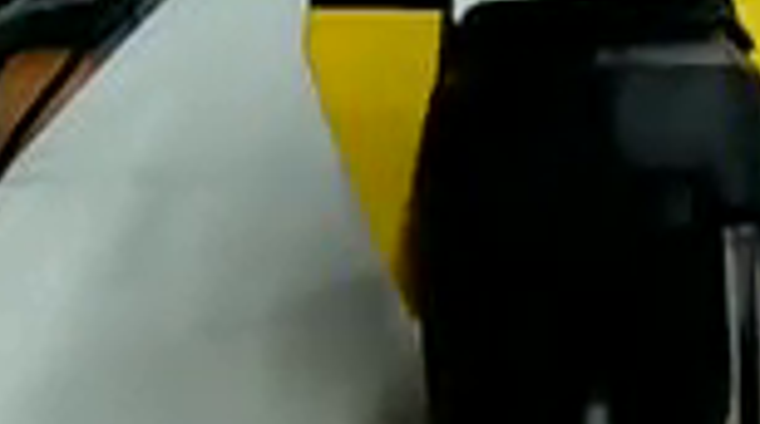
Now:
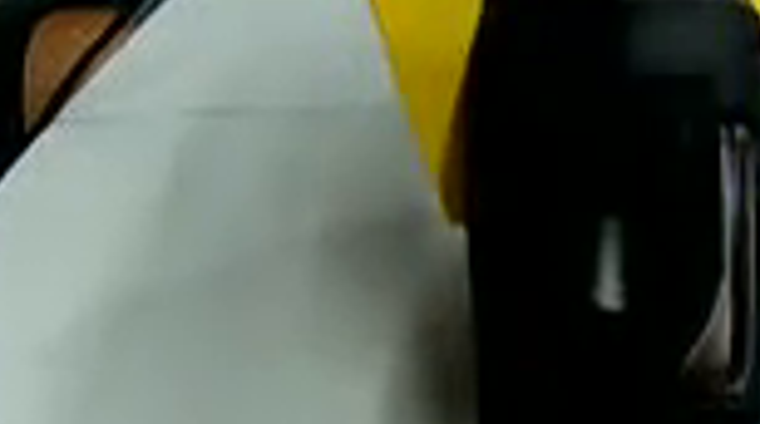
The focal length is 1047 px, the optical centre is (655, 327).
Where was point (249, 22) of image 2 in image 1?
[198, 75]
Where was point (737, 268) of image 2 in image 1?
[747, 388]
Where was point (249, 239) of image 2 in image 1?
[199, 317]
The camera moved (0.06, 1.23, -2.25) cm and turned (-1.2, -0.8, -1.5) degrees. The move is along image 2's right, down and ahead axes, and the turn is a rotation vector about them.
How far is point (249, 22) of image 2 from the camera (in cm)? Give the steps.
In image 1: (198, 75)
Lens distortion: too large to triangulate
Estimated depth ≈ 36.7 cm
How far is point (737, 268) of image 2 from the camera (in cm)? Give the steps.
In image 1: (747, 388)
Lens distortion: small
Corrected for the turn = (747, 388) rotated by (1.2, 0.8, 1.5) degrees = (760, 369)
Shift in y = 369 − 268 = 101 px
Pixels from centre = 369 − 327 = 42 px
Depth = (focal length × move down − pixels from centre × move ahead) ÷ shift = (1047 × 1.23 − 42 × (-2.25)) ÷ 101 = (1287.81 − (-94.5)) ÷ 101 = 1382.31 ÷ 101 = 13.7 cm
